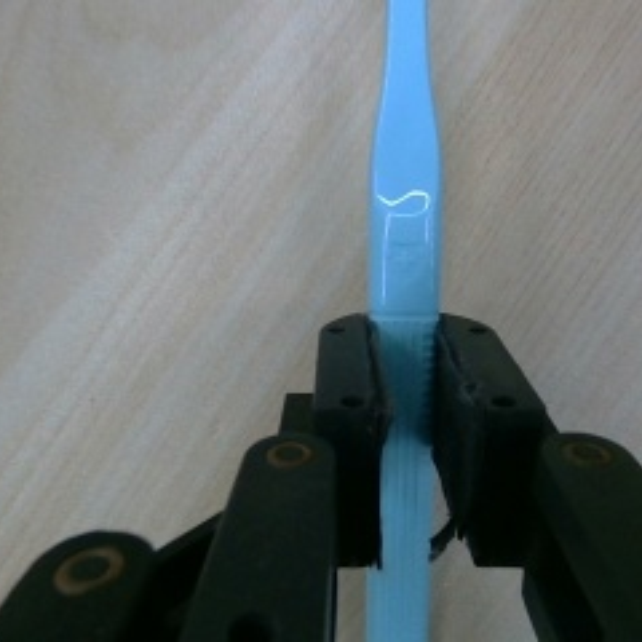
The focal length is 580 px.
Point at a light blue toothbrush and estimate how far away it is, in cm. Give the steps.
Position in the image: (405, 231)
Opposite edges: (372, 320), (436, 321)
Size in the image = √((436 - 372)² + (321 - 320)²) = 64 px
Actual size ≈ 1.1 cm
Distance from the camera = focal length · actual size / size in the image = 580 · 1.1 / 64 = 10.0 cm
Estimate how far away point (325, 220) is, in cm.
11.8
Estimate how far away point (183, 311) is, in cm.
12.1
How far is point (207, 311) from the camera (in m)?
0.121
